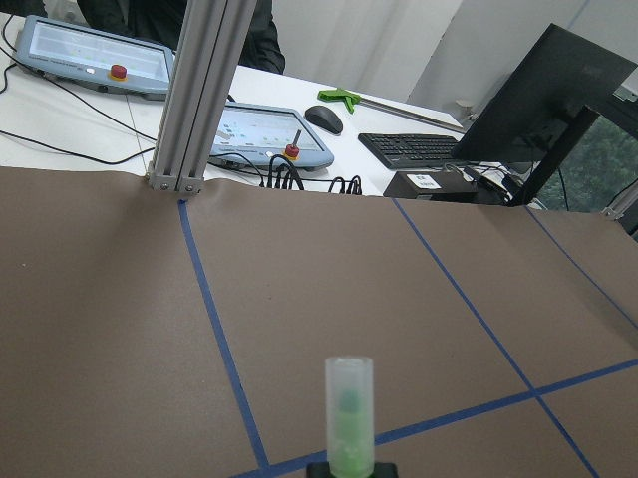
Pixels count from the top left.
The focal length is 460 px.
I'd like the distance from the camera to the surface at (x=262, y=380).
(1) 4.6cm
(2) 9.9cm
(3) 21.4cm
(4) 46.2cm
4

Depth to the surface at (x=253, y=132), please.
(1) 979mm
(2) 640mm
1

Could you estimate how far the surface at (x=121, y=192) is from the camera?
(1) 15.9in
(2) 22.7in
2

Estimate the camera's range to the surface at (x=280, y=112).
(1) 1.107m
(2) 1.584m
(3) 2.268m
1

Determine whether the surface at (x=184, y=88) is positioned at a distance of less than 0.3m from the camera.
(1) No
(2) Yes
1

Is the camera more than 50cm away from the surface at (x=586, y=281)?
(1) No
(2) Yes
2

